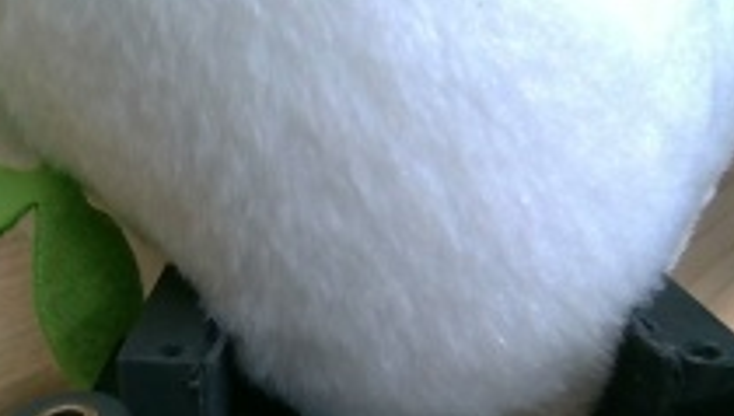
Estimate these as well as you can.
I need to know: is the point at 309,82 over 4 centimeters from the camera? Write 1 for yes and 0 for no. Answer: 1
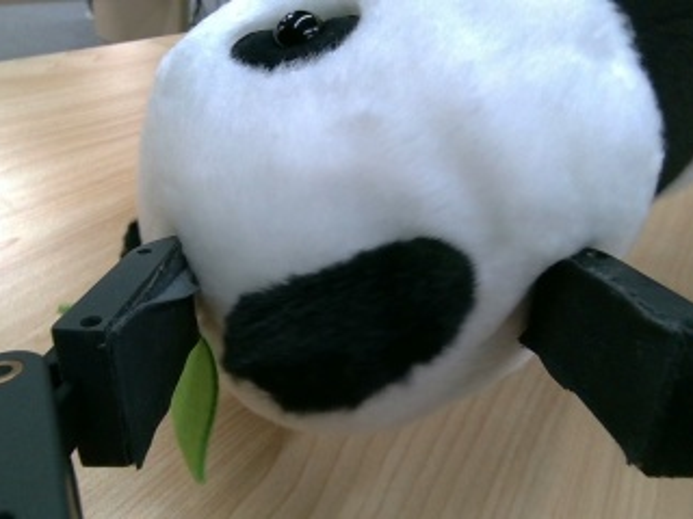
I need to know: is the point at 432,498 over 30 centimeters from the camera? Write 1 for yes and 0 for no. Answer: 0
